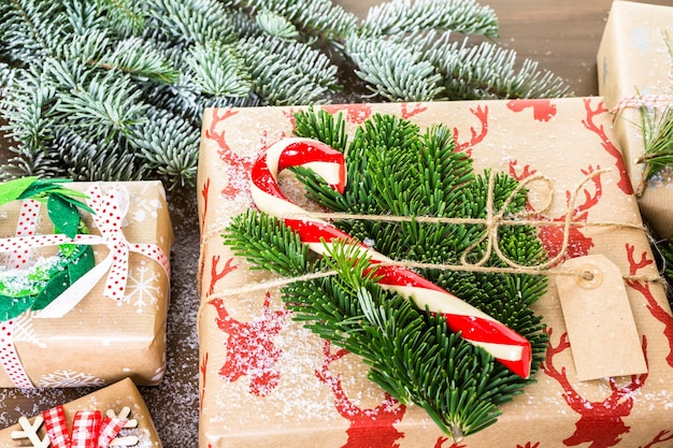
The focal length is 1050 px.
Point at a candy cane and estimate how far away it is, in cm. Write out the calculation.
Position in the image: (388, 273)
Endpoints: (259, 157), (528, 372)
Span in pixels = √((528 − 259)² + (372 − 157)²) = 344 px
True span ≈ 18.0 cm
Depth = focal length × true span ÷ span in pixels = 1050 × 18.0 ÷ 344 = 54.9 cm
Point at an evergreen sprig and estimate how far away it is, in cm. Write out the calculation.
Position in the image: (391, 316)
Endpoints: (308, 110), (498, 413)
Span in pixels = √((498 − 308)² + (413 − 110)²) = 358 px
True span ≈ 18.9 cm
Depth = focal length × true span ÷ span in pixels = 1050 × 18.9 ÷ 358 = 55.4 cm
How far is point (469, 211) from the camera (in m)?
0.565
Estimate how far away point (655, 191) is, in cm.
62.6
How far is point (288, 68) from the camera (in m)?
0.688
